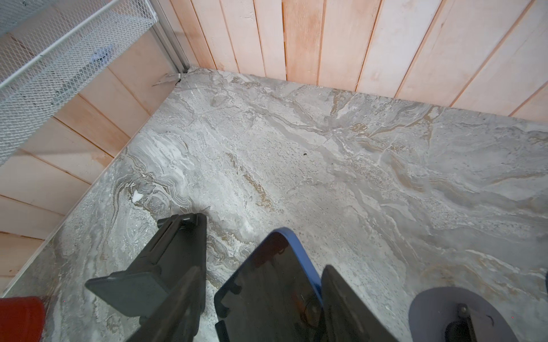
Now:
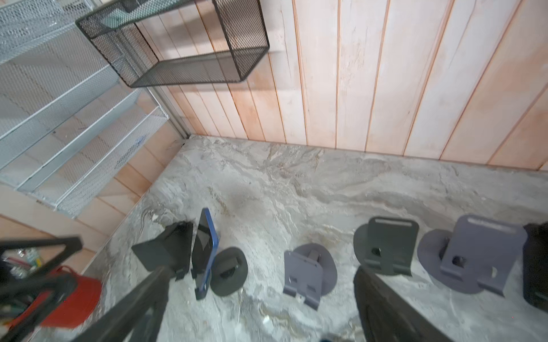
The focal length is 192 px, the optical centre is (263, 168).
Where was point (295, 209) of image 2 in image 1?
[404, 212]
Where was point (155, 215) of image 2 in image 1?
[137, 194]
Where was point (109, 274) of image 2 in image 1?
[58, 291]
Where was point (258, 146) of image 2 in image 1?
[310, 91]
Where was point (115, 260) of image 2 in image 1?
[70, 267]
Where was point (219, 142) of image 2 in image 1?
[239, 81]
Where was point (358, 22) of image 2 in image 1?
out of view
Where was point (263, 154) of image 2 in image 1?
[321, 105]
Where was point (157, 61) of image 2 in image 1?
out of view
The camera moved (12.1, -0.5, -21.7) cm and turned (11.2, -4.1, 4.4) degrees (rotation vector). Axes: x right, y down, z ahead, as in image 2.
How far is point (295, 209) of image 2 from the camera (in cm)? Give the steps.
In image 1: (404, 212)
Lens distortion: small
With the camera's turn undone = (404, 212) rotated by (-11.2, 4.1, -4.4) degrees = (442, 245)
Disparity in x = 442 - 295 = 147 px
Pixels from centre = 442 - 263 = 179 px
Depth = (focal length · move right - pixels from centre · move ahead) / disparity = (192 · 12.1 - 179 · (-21.7)) / 147 = (2323.2 - (-3884.3)) / 147 = 6207.5 / 147 = 42.2 cm
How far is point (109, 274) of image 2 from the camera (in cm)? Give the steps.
In image 1: (58, 291)
Lens distortion: small, but non-square pixels can throw off triangulation
Estimated depth ≈ 46.9 cm
